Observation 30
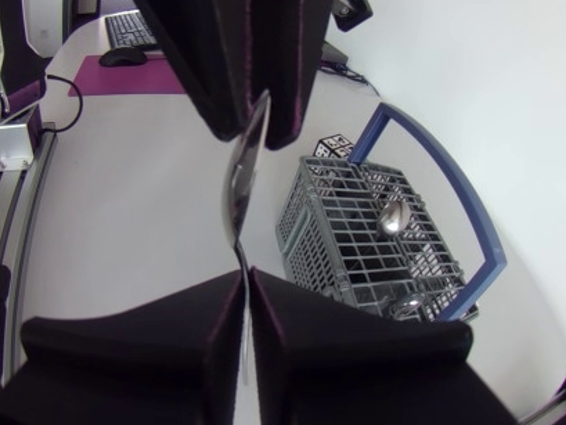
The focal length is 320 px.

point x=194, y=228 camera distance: 38.6 centimeters
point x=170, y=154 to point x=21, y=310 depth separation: 23.7 centimeters
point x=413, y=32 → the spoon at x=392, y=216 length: 80.4 centimeters
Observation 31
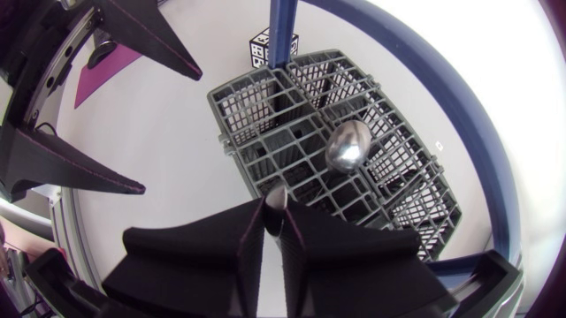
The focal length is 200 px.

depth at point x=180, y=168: 26.2 centimeters
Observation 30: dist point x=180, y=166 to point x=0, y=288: 31.4 centimeters
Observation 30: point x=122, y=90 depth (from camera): 56.2 centimeters
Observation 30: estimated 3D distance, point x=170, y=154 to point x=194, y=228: 15.3 centimeters
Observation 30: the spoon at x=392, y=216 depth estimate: 28.4 centimeters
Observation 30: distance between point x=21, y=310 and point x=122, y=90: 49.6 centimeters
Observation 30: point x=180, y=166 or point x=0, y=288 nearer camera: point x=0, y=288
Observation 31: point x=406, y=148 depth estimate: 14.3 centimeters
